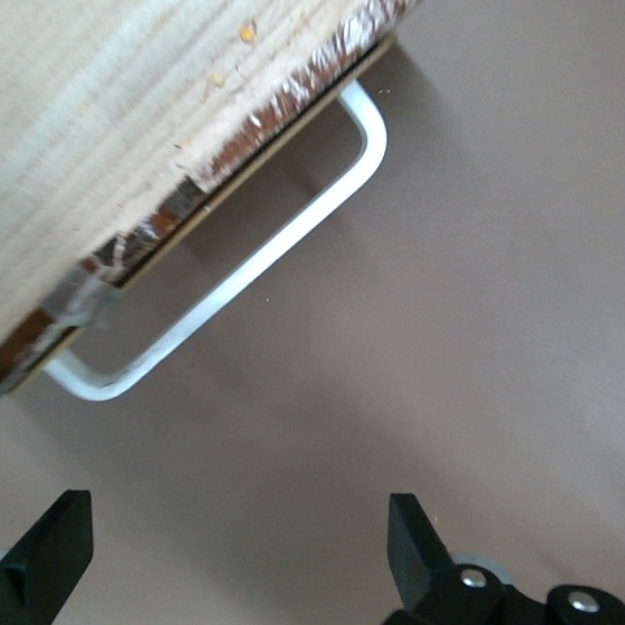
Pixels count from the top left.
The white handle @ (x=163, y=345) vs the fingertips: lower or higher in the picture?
higher
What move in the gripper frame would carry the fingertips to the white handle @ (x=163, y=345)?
left: 3.6 centimeters, up: 4.6 centimeters and forward: 5.2 centimeters
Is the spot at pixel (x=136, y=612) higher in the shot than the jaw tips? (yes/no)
no
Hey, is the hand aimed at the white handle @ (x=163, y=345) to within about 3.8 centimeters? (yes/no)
no
